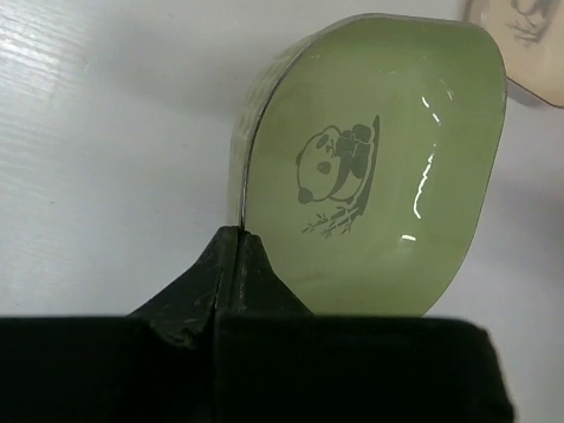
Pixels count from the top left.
### Can you tell how far the green plate at 375,162 is from the camera? Give it in millimeters.
219

### Find how much deeper the point at 485,228 is than the point at 157,34 in this image. Give it in millimeters.
145

### how far away is the green plate at 375,162 from the point at 129,134
Give it in millimeters.
158

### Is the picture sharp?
No, it is somewhat soft and grainy.

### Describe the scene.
A dark gripper reaches in from the bottom of the view, with its tip at the edge of a glossy green dish decorated with a grey panda. The dish is above a pale, whitish surface. Part of a cream dish with a dark rim shows in the top right corner.

### Which is at less depth: the point at 173,277 or the point at 414,138?
point at 414,138

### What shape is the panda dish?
It is a shallow dish with rounded corners and curved sides.

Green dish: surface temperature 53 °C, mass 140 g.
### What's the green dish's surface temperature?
53 °C

